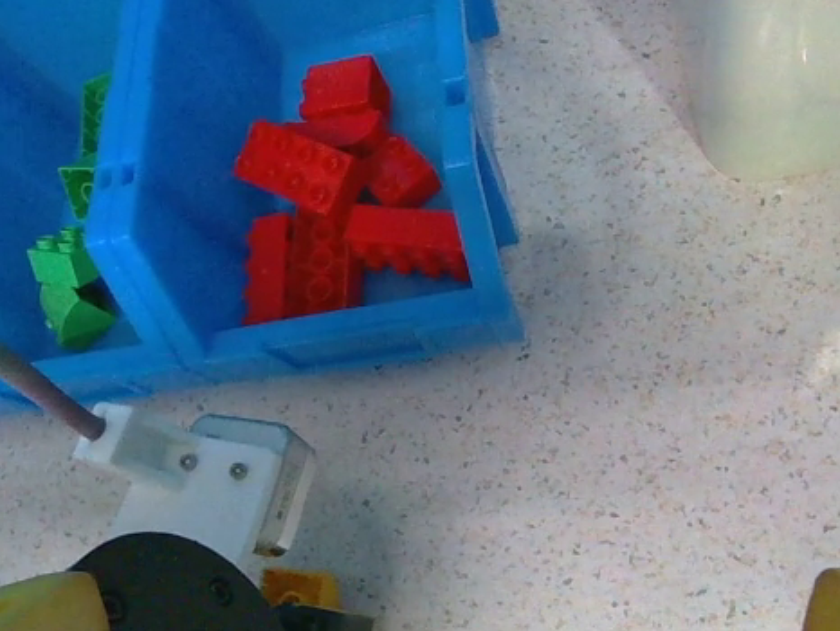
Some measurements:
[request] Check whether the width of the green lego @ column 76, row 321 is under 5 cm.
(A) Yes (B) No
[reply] (A)
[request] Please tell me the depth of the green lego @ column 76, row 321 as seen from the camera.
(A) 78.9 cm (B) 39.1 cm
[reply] (B)
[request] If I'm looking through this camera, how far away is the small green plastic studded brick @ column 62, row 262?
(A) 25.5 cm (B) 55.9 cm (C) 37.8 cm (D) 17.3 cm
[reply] (C)
